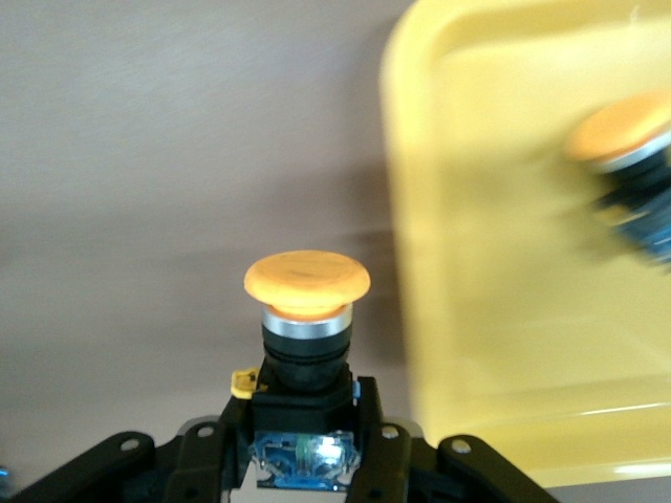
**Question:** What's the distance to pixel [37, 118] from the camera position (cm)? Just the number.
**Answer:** 19.9

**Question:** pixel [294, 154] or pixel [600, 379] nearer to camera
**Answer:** pixel [294, 154]

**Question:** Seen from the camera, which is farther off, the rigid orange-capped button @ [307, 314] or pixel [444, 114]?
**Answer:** pixel [444, 114]

